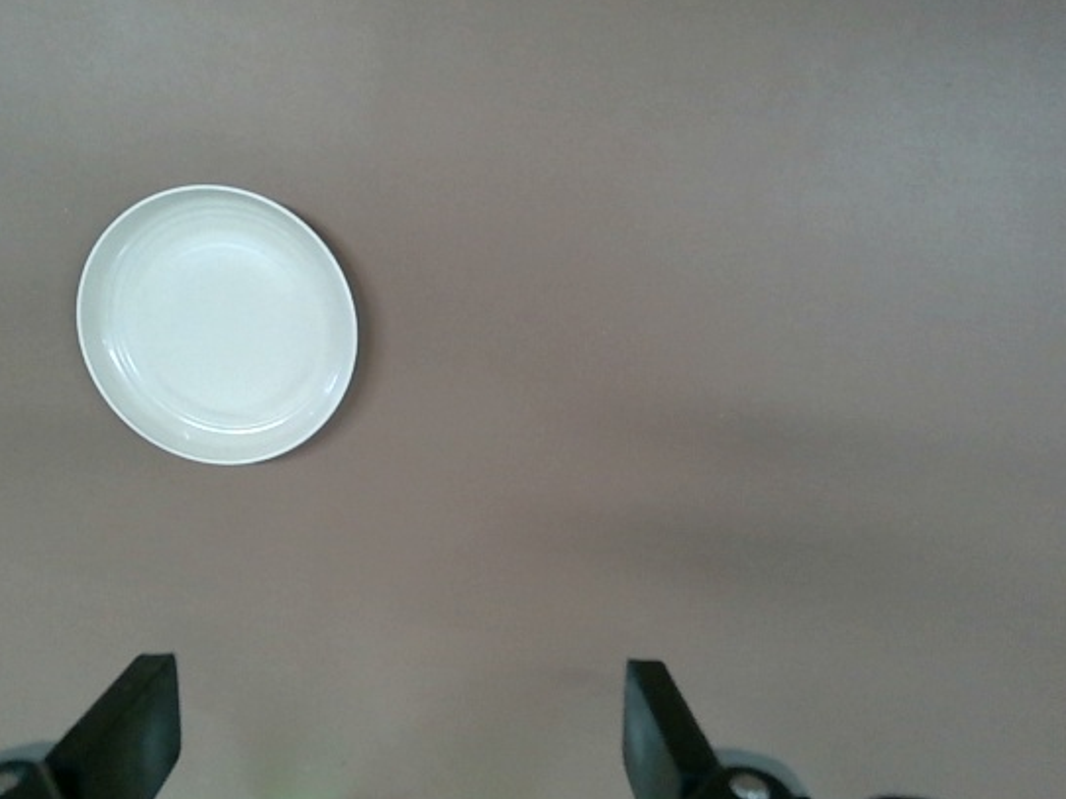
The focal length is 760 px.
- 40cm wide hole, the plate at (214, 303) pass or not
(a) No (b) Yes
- b
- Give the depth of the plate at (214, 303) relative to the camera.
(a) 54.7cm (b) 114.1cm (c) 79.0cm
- a
